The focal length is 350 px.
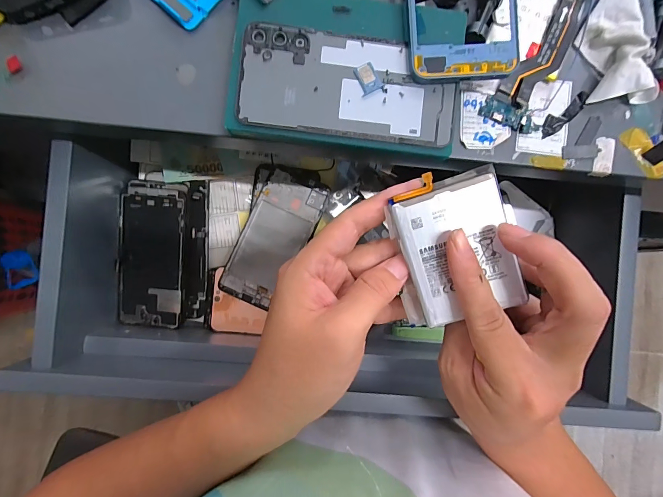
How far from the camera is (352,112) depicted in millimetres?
250

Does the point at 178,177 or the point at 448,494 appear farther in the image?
the point at 178,177

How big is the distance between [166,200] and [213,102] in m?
0.158

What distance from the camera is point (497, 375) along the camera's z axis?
195mm

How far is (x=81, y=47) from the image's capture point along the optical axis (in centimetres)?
25.6

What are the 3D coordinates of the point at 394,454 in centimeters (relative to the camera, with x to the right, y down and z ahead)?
(4.7, 15.4, 26.0)

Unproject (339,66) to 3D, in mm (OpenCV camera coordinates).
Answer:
(6, -130, 249)

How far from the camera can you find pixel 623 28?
259mm

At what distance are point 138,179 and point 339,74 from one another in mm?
278

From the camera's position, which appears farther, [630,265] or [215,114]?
[630,265]

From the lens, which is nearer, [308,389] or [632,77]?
[308,389]

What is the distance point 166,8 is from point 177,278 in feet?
0.841

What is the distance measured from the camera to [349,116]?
0.819 feet

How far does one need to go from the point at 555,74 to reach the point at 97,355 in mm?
481

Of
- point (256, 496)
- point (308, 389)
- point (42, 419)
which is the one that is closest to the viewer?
point (308, 389)

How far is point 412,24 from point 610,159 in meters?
0.190

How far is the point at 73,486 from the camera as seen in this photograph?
0.807ft

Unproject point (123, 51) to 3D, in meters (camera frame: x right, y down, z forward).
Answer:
(-0.155, -0.146, 0.258)

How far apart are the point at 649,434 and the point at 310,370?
131.5 centimetres

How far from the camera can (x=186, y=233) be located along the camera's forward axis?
1.272 feet

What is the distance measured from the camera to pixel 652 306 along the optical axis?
102.9cm

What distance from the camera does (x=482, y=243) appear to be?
207 mm

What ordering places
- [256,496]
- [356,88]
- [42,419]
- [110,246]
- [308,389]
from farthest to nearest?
[42,419]
[110,246]
[356,88]
[256,496]
[308,389]
